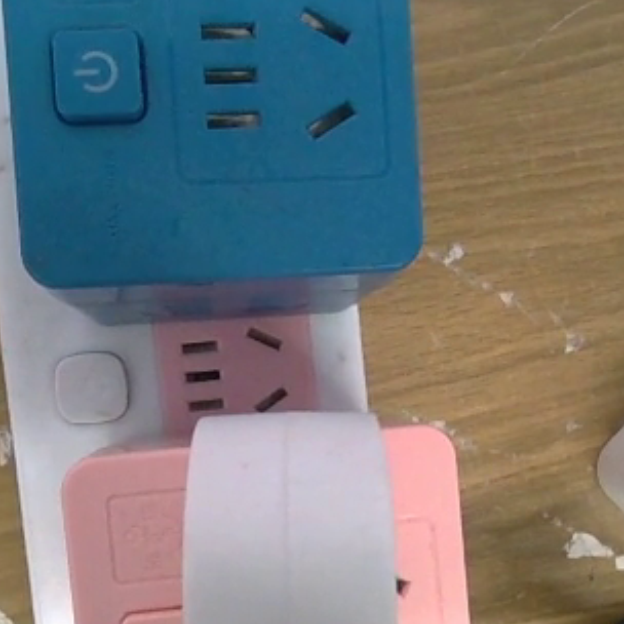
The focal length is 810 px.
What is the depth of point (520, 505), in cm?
21.5
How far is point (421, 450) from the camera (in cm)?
12.0
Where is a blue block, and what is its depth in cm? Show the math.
Location: (210, 85)
Edge pixels: (13, 130), (415, 109)
Apparent size = √((415 − 13)² + (130 − 109)²) = 403 px
Actual size ≈ 5.8 cm
Distance from the camera = focal length × actual size / apparent size = 810 × 5.8 / 403 = 11.7 cm
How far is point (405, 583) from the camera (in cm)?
12.1
